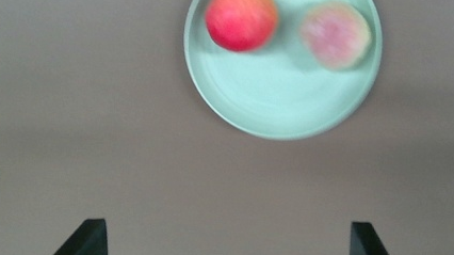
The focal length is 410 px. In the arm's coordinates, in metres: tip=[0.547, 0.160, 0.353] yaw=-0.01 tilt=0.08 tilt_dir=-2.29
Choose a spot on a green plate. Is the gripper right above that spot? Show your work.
Green plate: at (272, 92)
Where the gripper would land: (262, 79)
Gap right in the picture ≈ 0.011 m
Gap up in the picture ≈ -0.015 m
Picture right, in the arm's axes = (cos(yaw), sin(yaw)) = (cos(-0.01), sin(-0.01)) = (1.000, -0.010)
Picture up, in the arm's axes = (-sin(yaw), cos(yaw)) = (0.010, 1.000)
Move = gap right * picture right + gap up * picture up = 0.011 * (1.000, -0.010) + (-0.015) * (0.010, 1.000) = (0.011, -0.015) m
Goal = tip + move = (0.547, 0.160) + (0.011, -0.015) = (0.558, 0.145) m
Length of the move = sqrt(0.011^2 + (-0.015)^2) = 0.019 m
Lined up (within 0.02 m)? 0.019 < 0.02, so yes
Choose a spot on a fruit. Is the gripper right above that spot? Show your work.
Fruit: at (241, 15)
Where the gripper would land: (262, 79)
Gap right in the picture ≈ -0.019 m
Gap up in the picture ≈ 0.080 m
Picture right, in the arm's axes = (cos(yaw), sin(yaw)) = (cos(-0.01), sin(-0.01)) = (1.000, -0.010)
Picture up, in the arm's axes = (-sin(yaw), cos(yaw)) = (0.010, 1.000)
Move = gap right * picture right + gap up * picture up = -0.019 * (1.000, -0.010) + 0.080 * (0.010, 1.000) = (-0.018, 0.080) m
Goal = tip + move = (0.547, 0.160) + (-0.018, 0.080) = (0.529, 0.240) m
Length of the move = sqrt((-0.018)^2 + 0.080^2) = 0.082 m
Lined up (within 0.02 m)? 0.082 >= 0.02, so no
